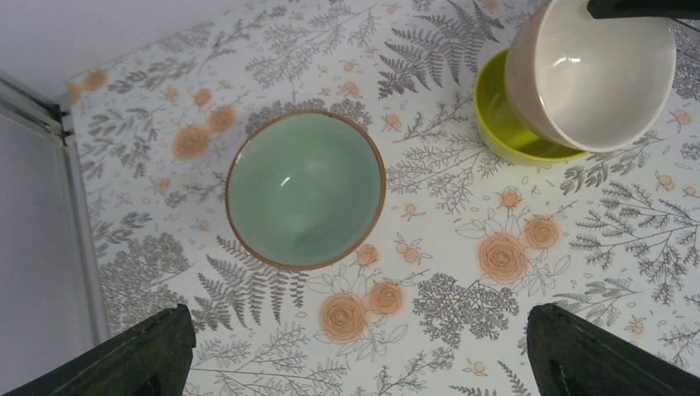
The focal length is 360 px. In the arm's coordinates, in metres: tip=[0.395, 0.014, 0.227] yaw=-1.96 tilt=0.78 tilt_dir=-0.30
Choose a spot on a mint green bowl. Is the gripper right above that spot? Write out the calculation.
Mint green bowl: at (307, 177)
Spot straight below the gripper: (383, 324)
Gap right in the image ~ -0.058 m
Gap up in the image ~ 0.117 m
Image right, in the arm's axes = (cos(yaw), sin(yaw)) = (cos(-1.96), sin(-1.96)) = (-0.379, -0.925)
Image up, in the arm's axes = (-sin(yaw), cos(yaw)) = (0.925, -0.379)
Move = gap right * image right + gap up * image up = -0.058 * (-0.379, -0.925) + 0.117 * (0.925, -0.379) = (0.130, 0.009) m
Goal = tip + move = (0.395, 0.014) + (0.130, 0.009) = (0.525, 0.023) m
Length of the move = sqrt(0.130**2 + 0.009**2) = 0.130 m
Lined up (within 0.02 m)? 0.130 >= 0.02, so no
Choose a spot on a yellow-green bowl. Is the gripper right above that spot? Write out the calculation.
Yellow-green bowl: at (506, 127)
Spot straight below the gripper: (383, 324)
Gap right in the image ~ 0.121 m
Gap up in the image ~ 0.173 m
Image right, in the arm's axes = (cos(yaw), sin(yaw)) = (cos(-1.96), sin(-1.96)) = (-0.379, -0.925)
Image up, in the arm's axes = (-sin(yaw), cos(yaw)) = (0.925, -0.379)
Move = gap right * image right + gap up * image up = 0.121 * (-0.379, -0.925) + 0.173 * (0.925, -0.379) = (0.114, -0.177) m
Goal = tip + move = (0.395, 0.014) + (0.114, -0.177) = (0.509, -0.163) m
Length of the move = sqrt(0.114**2 + (-0.177)**2) = 0.211 m
Lined up (within 0.02 m)? 0.211 >= 0.02, so no
